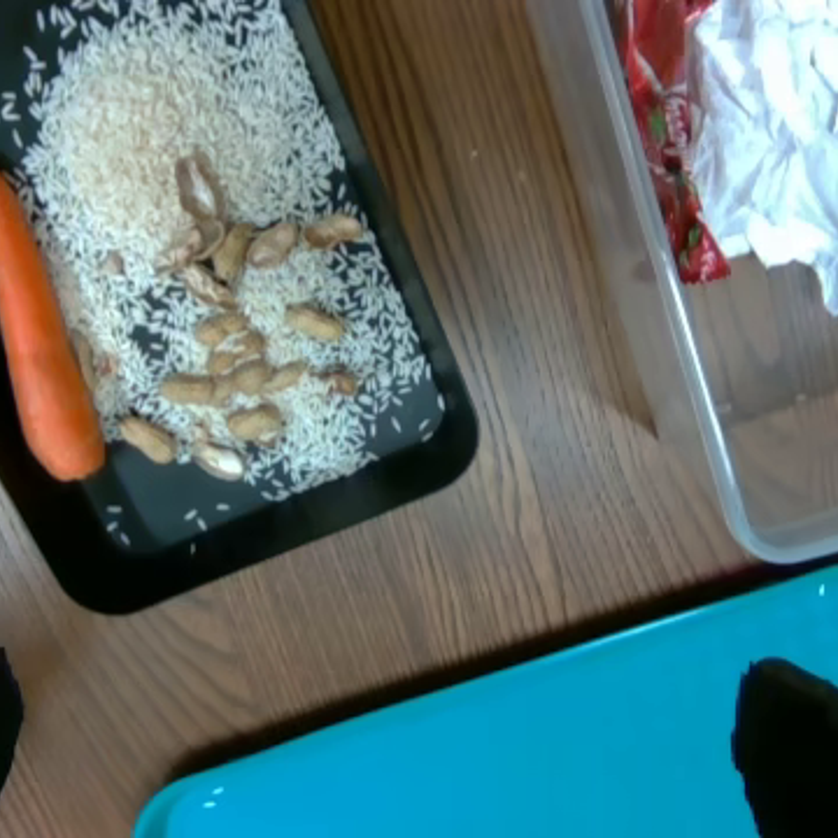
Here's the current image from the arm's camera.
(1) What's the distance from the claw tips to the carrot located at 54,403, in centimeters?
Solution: 25.4 cm
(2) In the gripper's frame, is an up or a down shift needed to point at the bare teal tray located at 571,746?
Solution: Down
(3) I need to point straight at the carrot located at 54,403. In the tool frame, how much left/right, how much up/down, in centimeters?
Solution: Left by 13.3 cm, then down by 5.7 cm
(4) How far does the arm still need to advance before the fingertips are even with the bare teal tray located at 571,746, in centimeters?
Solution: 20.1 cm
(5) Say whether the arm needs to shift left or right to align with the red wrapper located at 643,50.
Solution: Right
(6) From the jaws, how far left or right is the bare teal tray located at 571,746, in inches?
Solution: Right by 3.8 in
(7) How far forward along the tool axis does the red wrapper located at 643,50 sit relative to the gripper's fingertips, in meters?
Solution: 0.234 m
